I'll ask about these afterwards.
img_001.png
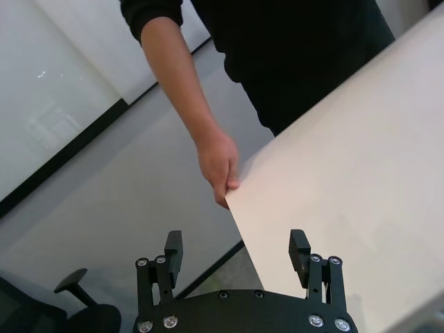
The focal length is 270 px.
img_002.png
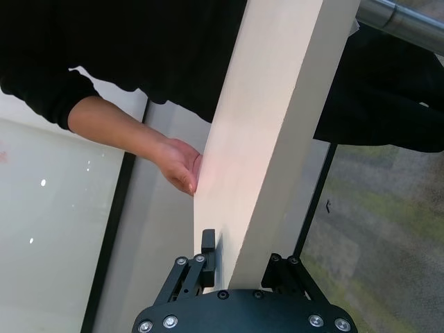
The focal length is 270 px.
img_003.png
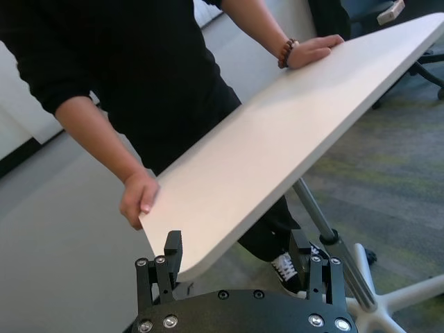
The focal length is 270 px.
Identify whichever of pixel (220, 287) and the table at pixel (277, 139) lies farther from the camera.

pixel (220, 287)

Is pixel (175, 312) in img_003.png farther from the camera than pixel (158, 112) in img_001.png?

nope

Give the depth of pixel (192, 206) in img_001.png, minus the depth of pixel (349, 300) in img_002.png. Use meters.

0.38

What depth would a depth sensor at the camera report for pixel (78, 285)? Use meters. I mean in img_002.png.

1.35

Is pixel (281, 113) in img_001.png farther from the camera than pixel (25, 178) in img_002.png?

nope

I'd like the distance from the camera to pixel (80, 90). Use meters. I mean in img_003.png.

0.60

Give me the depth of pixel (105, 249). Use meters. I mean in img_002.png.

1.34

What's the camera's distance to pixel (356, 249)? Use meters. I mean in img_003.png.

1.01

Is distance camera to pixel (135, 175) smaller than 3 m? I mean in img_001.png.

yep

